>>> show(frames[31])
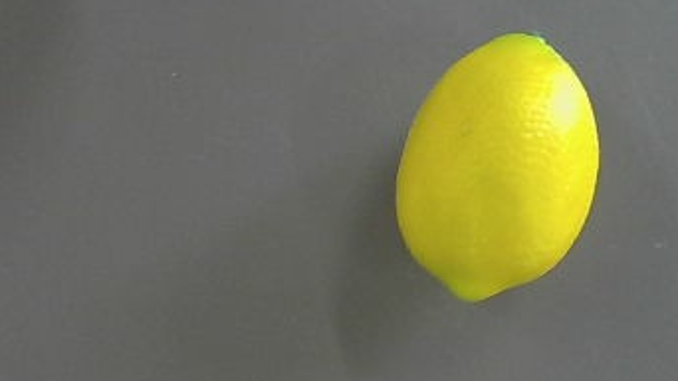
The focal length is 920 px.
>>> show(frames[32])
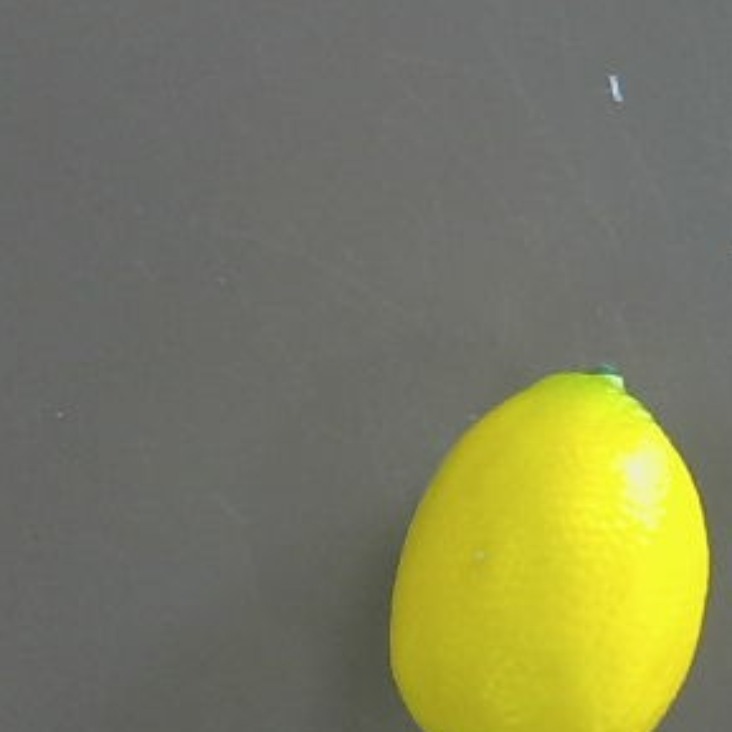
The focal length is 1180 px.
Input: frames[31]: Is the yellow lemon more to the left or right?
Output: right
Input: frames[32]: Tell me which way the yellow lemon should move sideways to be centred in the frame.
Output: left
